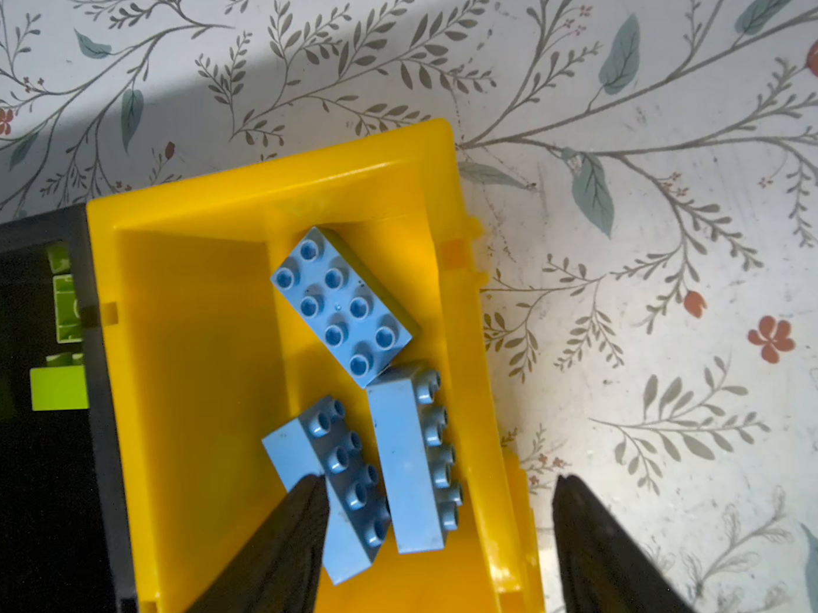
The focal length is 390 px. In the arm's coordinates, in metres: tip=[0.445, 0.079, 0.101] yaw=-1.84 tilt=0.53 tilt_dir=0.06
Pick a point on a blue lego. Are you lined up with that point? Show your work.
Blue lego: at (315, 445)
Going straight down, the gripper lands at: (454, 479)
Error right in the picture ≈ -0.066 m
Error up in the picture ≈ -0.013 m (as if seen from straight overhead; perspective puts the point's pixel above the landing spot)
Picture right, in the arm's axes = (cos(yaw), sin(yaw)) = (cos(-1.84), sin(-1.84)) = (-0.266, -0.964)
Picture up, in the arm's axes = (-sin(yaw), cos(yaw)) = (0.964, -0.266)
Move = error right × picture right + error up × picture up = -0.066 × (-0.266, -0.964) + (-0.013) × (0.964, -0.266) = (0.005, 0.067) m
Goal = tip + move = (0.445, 0.079) + (0.005, 0.067) = (0.450, 0.146) m
Distance to move = √(0.005² + 0.067²) = 0.067 m
Lined up (within 0.02 m)? 0.067 ≥ 0.02, so no
